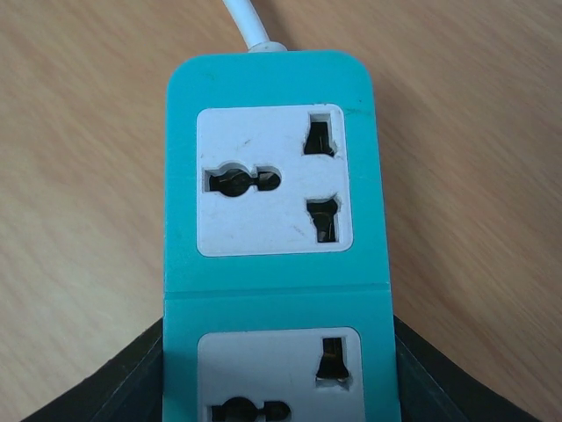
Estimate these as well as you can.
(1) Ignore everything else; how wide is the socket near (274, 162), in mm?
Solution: 33
